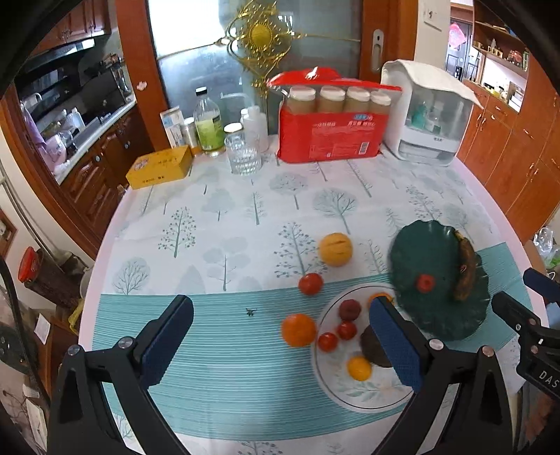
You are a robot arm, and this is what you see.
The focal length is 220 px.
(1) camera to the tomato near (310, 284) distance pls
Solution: approximately 0.300 meters
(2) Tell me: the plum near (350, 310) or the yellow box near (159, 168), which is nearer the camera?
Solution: the plum
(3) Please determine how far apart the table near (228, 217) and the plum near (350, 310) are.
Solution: approximately 0.282 meters
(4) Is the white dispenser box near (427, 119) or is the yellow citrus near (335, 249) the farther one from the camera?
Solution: the white dispenser box
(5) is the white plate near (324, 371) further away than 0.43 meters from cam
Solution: nope
